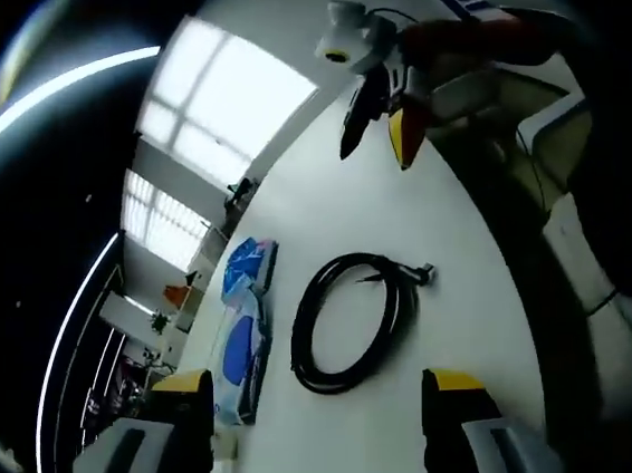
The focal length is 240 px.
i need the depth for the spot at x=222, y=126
240.9 centimeters
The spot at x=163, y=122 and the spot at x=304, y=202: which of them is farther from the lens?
The spot at x=163, y=122
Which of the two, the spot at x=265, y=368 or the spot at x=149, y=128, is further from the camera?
The spot at x=149, y=128
